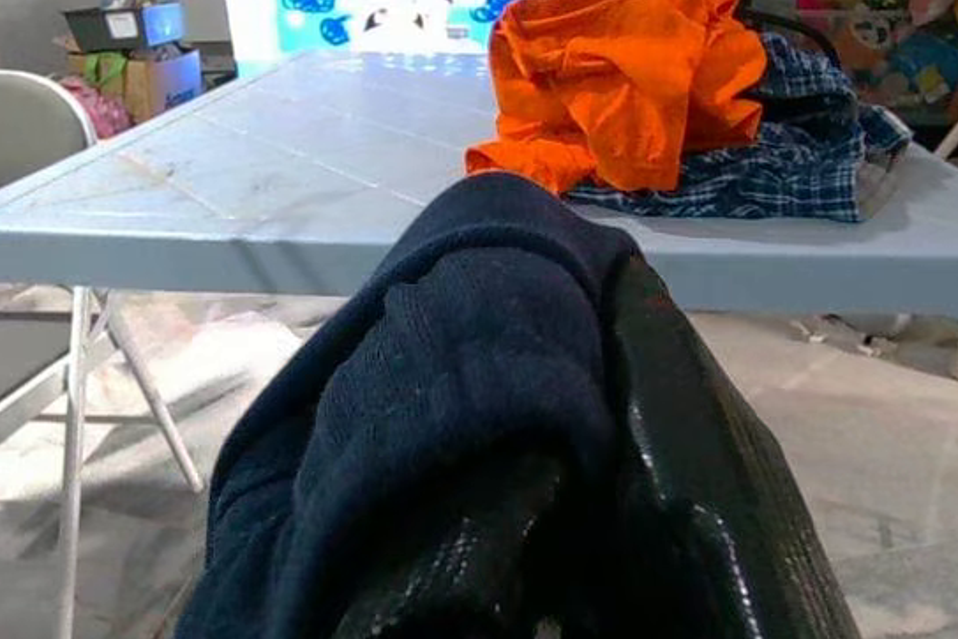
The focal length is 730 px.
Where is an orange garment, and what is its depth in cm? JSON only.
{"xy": [621, 67], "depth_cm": 46.4}
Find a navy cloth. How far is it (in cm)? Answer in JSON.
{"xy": [464, 350], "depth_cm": 6.4}
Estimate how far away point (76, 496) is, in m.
0.99
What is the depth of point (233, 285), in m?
0.51
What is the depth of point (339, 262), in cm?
49.0
